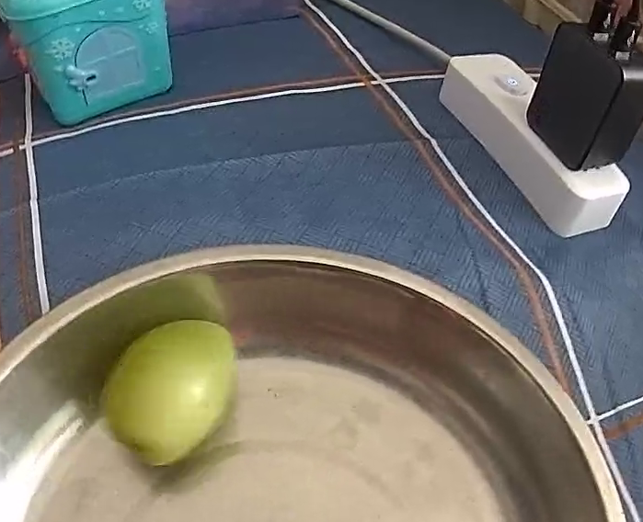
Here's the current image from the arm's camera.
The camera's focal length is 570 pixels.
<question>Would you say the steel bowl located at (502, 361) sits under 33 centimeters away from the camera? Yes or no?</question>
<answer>yes</answer>
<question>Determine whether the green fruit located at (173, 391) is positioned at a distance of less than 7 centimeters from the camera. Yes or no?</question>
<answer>no</answer>
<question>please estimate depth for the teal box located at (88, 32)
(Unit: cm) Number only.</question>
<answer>24.8</answer>
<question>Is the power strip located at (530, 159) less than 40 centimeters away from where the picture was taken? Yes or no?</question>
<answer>yes</answer>
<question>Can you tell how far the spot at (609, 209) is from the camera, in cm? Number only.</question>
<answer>26.6</answer>
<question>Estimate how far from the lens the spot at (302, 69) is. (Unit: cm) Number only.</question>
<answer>32.7</answer>
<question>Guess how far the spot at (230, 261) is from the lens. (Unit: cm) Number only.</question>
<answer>19.2</answer>
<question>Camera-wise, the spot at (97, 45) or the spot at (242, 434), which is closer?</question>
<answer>spot at (242, 434)</answer>
